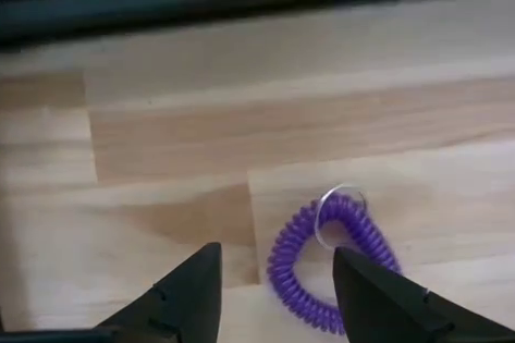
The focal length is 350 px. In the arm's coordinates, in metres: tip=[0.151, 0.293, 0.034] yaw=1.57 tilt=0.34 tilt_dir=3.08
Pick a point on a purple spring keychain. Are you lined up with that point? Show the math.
Purple spring keychain: at (335, 207)
Spot straight below the gripper: (274, 247)
Gap right in the picture: about 0.023 m
Gap up in the picture: about 0.015 m
Picture right, in the arm's axes = (cos(yaw), sin(yaw)) = (cos(1.57), sin(1.57)) = (0.001, 1.000)
Picture up, in the arm's axes = (-sin(yaw), cos(yaw)) = (-1.000, 0.001)
Move = gap right * picture right + gap up * picture up = 0.023 * (0.001, 1.000) + 0.015 * (-1.000, 0.001) = (-0.015, 0.023) m
Target = tip + move = (0.151, 0.293) + (-0.015, 0.023) = (0.136, 0.316) m
Distance to move = sqrt((-0.015)^2 + 0.023^2) = 0.027 m
Lined up (within 0.02 m)? 0.027 >= 0.02, so no
